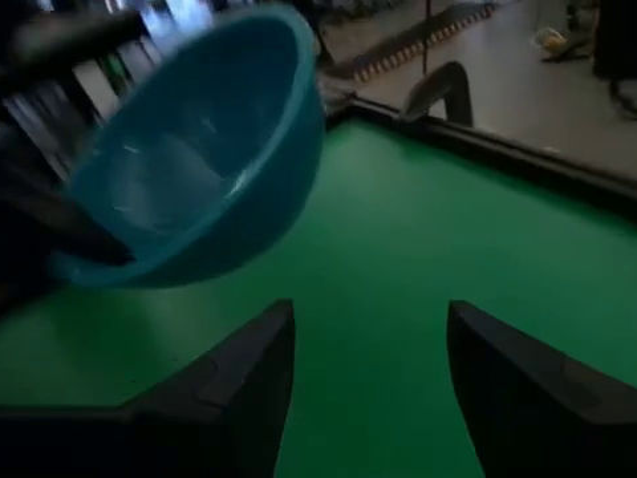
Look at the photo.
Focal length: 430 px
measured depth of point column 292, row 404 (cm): 24.5
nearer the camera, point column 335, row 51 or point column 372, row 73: point column 372, row 73
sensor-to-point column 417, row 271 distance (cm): 29.5
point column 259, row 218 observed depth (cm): 16.8
